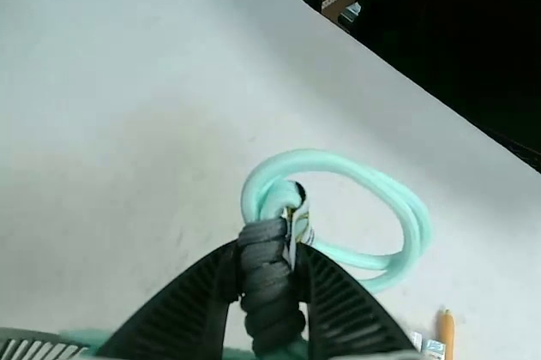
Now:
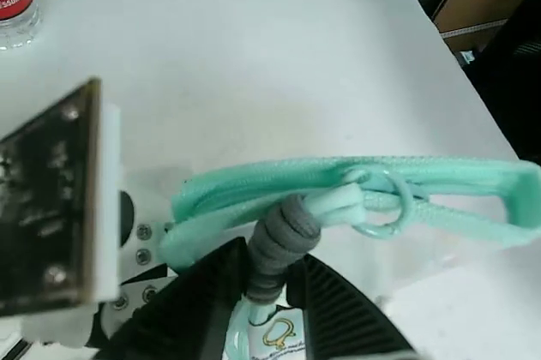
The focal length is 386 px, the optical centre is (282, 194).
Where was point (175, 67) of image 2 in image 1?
[33, 129]
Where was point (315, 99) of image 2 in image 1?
[193, 95]
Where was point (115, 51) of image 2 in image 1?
out of view
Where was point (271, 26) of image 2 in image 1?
[118, 42]
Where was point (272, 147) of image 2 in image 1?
[166, 164]
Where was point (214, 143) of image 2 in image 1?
[103, 187]
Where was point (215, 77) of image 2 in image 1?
[79, 120]
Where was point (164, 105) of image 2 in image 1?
[36, 173]
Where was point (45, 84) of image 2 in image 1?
out of view
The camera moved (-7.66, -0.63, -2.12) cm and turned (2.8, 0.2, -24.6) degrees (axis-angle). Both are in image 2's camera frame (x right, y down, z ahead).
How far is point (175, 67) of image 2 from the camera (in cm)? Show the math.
Same point in image 1: (33, 129)
Lens distortion: small
With the camera's turn undone = (33, 129) rotated by (-2.8, -0.2, 24.6) degrees = (80, 51)
Shift in x = 80 - 175 = -95 px
Pixels from centre = 80 - 282 = -202 px
Depth = (focal length * move right - pixels from centre * move ahead) / shift = (386 * (-7.66) - (-202) * (-2.12)) / (-95) = (-2956.76 - 428.24) / (-95) = -3385 / (-95) = 35.6 cm
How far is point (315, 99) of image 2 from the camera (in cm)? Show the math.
Same point in image 1: (193, 95)
Lens distortion: small
With the camera's turn undone = (193, 95) rotated by (-2.8, -0.2, 24.6) degrees = (238, 86)
Shift in x = 238 - 315 = -77 px
Pixels from centre = 238 - 282 = -44 px
Depth = (focal length * move right - pixels from centre * move ahead) / shift = (386 * (-7.66) - (-44) * (-2.12)) / (-77) = (-2956.76 - 93.28) / (-77) = -3050.04 / (-77) = 39.6 cm
